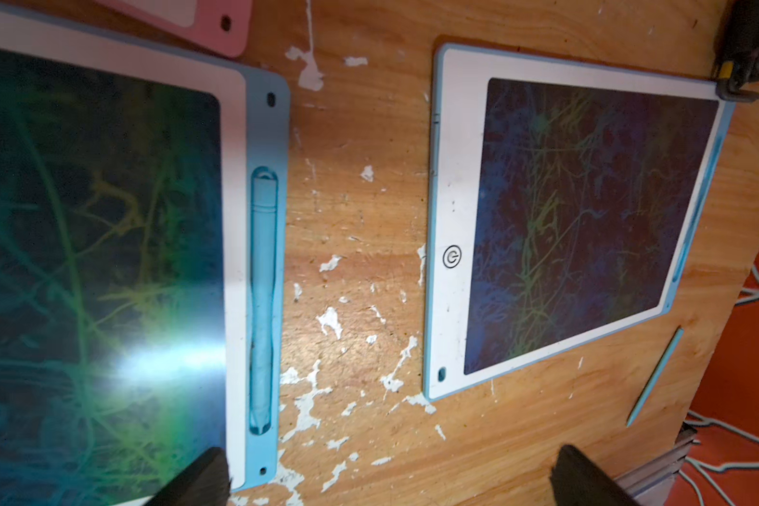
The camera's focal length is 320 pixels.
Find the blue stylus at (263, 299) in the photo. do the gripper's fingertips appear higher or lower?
lower
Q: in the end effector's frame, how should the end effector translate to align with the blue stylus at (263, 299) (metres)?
left by 0.057 meters, up by 0.014 meters
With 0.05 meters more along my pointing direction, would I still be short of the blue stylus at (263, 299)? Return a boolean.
true
